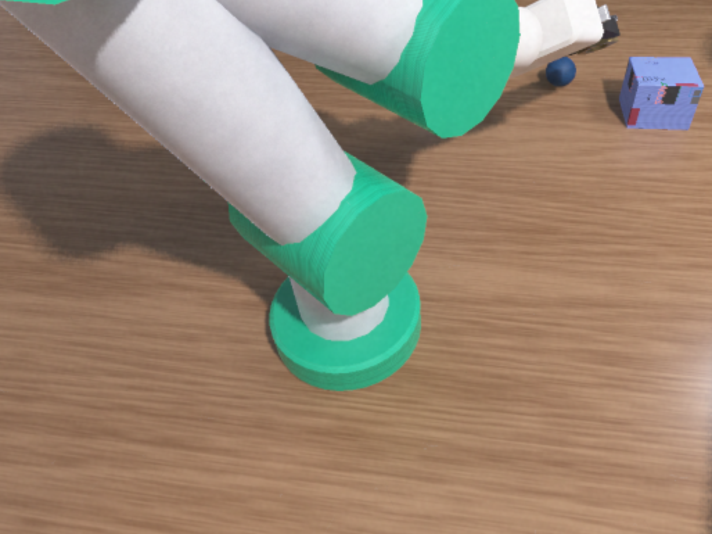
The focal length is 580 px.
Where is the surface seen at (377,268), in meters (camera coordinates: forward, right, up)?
(0.404, 0.015, 0.000)

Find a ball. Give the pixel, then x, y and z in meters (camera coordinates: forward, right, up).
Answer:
(561,71), at (0.710, 0.266, 0.254)

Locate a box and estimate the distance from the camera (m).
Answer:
(660, 93), 0.624 m

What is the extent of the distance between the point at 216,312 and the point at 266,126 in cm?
30.0

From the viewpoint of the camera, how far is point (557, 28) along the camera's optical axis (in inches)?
17.23

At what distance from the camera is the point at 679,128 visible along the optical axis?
65.4 centimetres

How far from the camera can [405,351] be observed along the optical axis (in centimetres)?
48.2

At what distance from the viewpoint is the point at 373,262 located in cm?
39.7

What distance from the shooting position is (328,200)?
0.354 m

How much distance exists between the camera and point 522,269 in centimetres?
54.7

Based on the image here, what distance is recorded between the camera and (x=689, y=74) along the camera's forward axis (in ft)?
2.050

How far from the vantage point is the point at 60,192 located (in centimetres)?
69.6

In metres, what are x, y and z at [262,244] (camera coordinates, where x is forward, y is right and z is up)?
(0.411, -0.064, 0.016)
